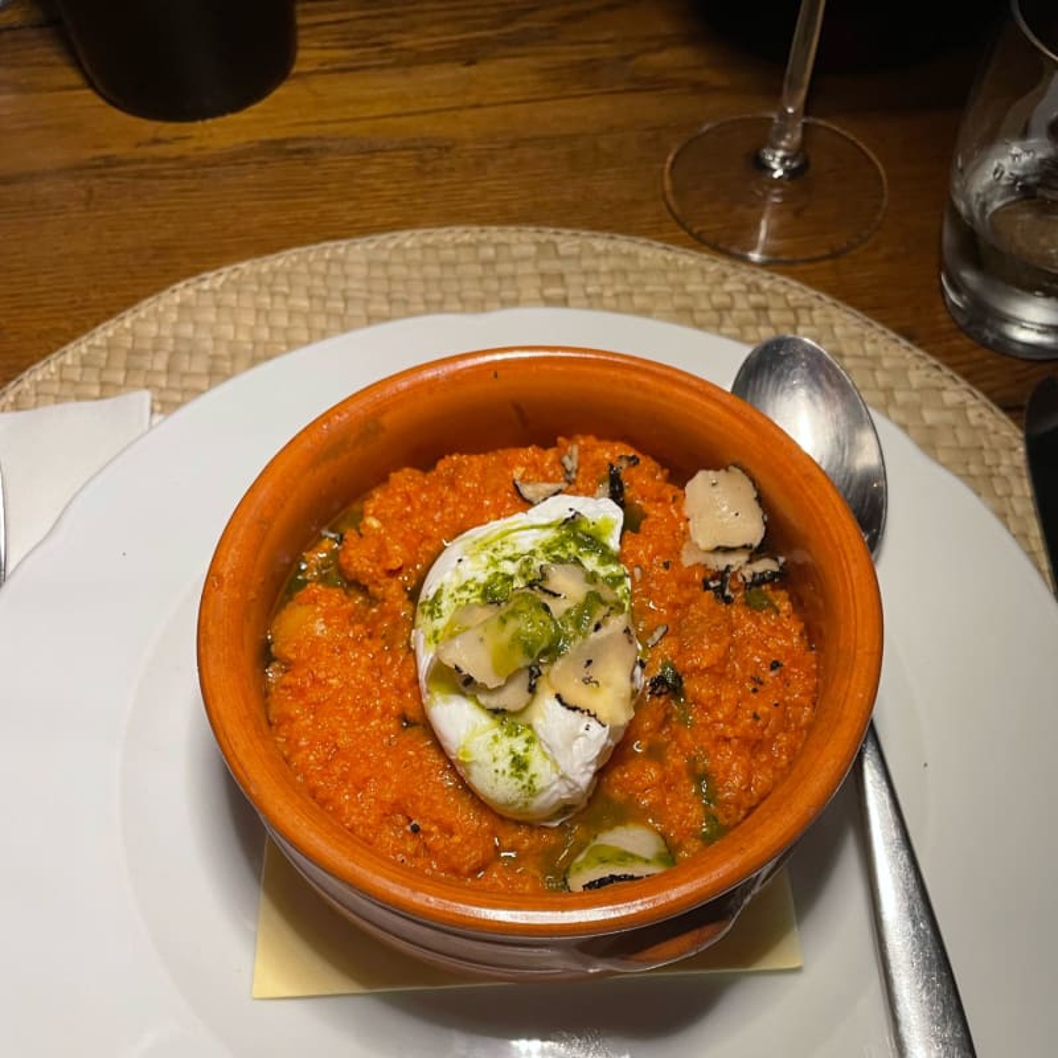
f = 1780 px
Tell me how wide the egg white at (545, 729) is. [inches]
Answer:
1.8 in
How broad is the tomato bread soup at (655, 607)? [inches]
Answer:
4.6 in
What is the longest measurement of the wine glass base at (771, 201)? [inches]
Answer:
2.9 in
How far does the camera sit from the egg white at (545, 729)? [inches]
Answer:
14.4 in
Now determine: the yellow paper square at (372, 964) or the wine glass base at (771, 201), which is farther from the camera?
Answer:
the wine glass base
